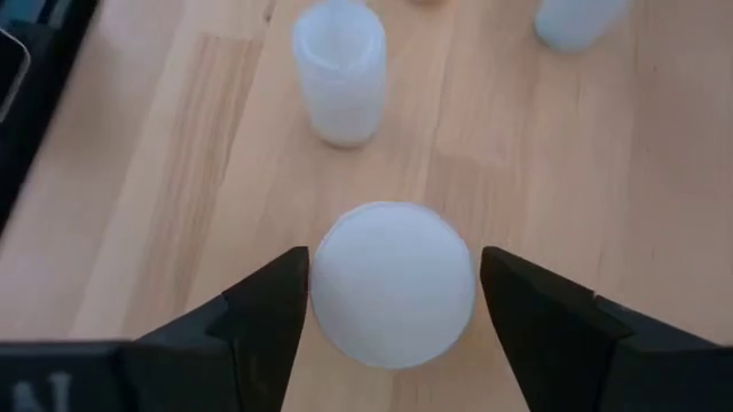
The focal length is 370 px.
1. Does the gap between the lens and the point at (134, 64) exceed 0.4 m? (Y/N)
N
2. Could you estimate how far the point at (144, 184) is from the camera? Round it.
It's about 17 cm away.
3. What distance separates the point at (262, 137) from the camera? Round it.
Estimated at 18 cm.
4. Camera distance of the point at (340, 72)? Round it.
Estimated at 12 cm.
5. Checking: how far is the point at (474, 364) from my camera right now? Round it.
About 16 cm from the camera.
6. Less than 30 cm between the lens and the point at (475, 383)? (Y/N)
Y
